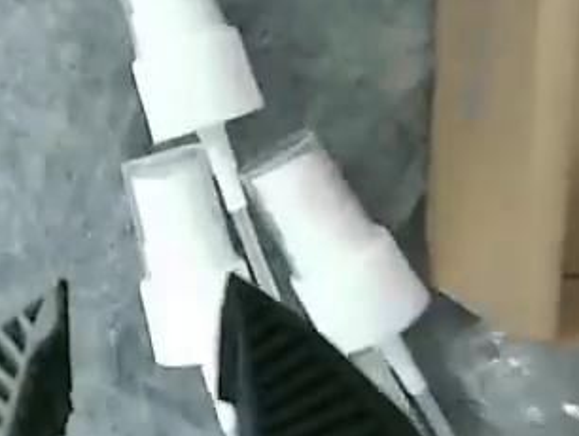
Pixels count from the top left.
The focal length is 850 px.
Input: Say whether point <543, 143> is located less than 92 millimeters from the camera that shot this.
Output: no
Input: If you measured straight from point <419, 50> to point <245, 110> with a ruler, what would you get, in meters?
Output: roughly 0.041 meters
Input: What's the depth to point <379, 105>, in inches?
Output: roughly 7.1 inches
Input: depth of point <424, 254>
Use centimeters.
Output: roughly 18.5 centimeters
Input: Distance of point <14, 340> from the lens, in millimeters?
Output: roughly 114 millimeters
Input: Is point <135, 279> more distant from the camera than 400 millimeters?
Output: no
